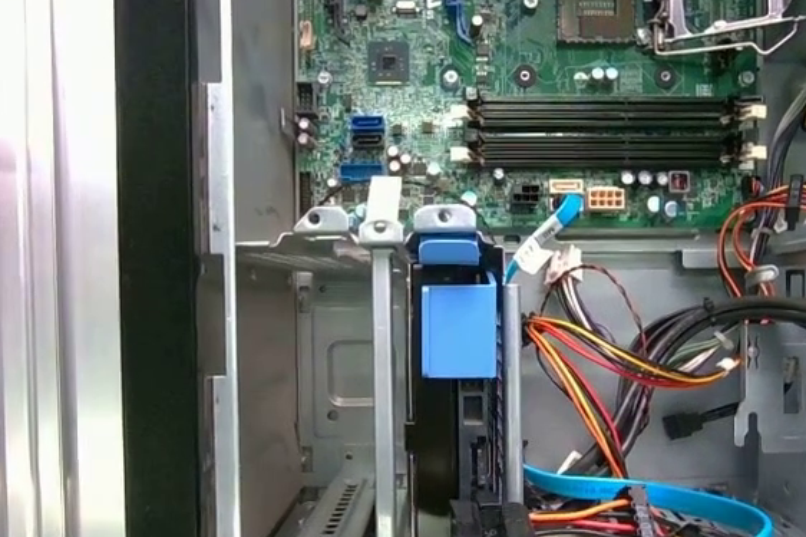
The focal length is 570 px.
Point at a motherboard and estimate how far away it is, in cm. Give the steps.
Pixel: (498, 82)
Edges: (297, 92), (755, 92)
Size in the image = 755 - 297 = 458 px
True size ~ 24.3 cm
Distance from the camera = focal length * true size / size in the image = 570 * 24.3 / 458 = 30.2 cm
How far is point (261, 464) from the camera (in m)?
0.237
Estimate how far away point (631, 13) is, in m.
0.299
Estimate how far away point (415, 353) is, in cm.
16.4
